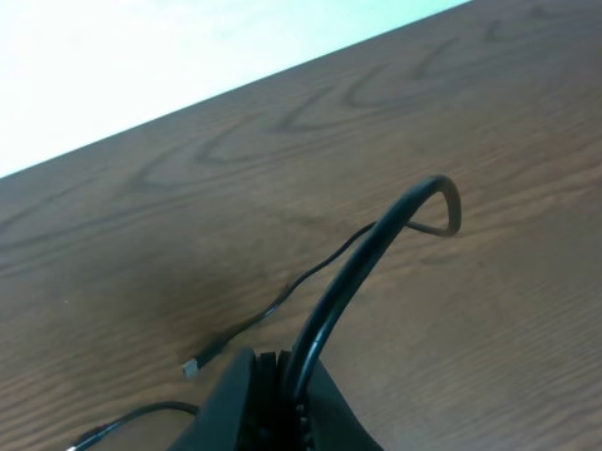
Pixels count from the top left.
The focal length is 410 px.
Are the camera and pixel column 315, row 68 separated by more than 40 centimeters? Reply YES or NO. YES.
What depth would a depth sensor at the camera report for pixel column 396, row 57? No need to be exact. Approximately 59 centimeters.
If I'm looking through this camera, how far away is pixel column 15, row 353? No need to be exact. Around 37 centimeters.
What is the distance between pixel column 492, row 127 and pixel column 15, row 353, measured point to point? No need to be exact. Somewhere around 57 centimeters.
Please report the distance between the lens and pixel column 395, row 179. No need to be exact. Around 47 centimeters.
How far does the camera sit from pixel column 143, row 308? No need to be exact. Approximately 39 centimeters.
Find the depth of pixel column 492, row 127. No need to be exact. Maybe 50 centimeters.
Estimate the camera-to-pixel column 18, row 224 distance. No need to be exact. About 45 centimeters.
